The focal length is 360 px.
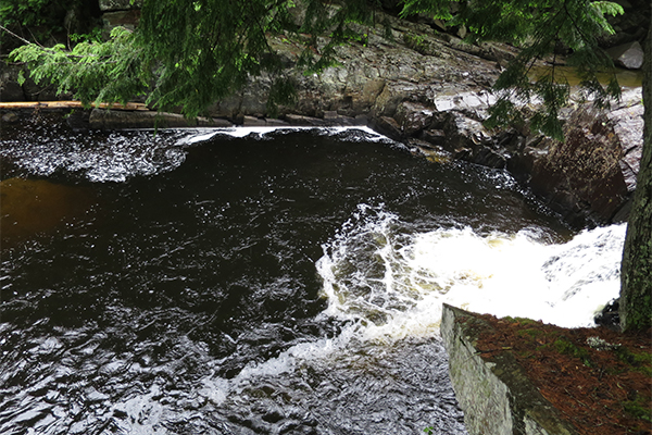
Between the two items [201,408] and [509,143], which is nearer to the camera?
[201,408]

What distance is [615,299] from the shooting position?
4.89 metres

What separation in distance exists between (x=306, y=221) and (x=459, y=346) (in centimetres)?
497

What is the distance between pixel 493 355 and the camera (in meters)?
3.37

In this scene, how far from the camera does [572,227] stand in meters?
8.86

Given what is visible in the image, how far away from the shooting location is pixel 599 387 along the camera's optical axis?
285 centimetres

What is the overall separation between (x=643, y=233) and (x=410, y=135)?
10299mm

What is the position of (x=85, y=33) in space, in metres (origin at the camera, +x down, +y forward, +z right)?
(-7.02, 13.79, -9.17)

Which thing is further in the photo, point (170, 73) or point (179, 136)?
point (179, 136)

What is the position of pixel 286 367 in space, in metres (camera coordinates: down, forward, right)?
(2.12, 5.14, -0.56)

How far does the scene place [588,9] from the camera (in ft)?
12.7

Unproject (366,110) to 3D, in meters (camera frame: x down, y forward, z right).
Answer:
(-4.19, 14.17, 1.60)

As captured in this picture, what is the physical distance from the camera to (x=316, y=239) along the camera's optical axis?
7.79 meters

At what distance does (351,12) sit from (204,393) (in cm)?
517

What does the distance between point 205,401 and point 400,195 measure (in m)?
6.87

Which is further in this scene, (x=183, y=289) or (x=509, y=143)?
(x=509, y=143)

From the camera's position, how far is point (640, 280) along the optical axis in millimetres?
3166

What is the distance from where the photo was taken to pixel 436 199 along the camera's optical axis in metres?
9.65

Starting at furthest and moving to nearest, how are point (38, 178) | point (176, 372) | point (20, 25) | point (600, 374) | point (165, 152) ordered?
point (20, 25) → point (165, 152) → point (38, 178) → point (176, 372) → point (600, 374)

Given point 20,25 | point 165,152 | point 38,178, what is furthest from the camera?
point 20,25

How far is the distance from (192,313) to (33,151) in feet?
27.9

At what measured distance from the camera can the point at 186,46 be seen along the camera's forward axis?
3.67 metres

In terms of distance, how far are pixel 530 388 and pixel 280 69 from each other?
4313mm
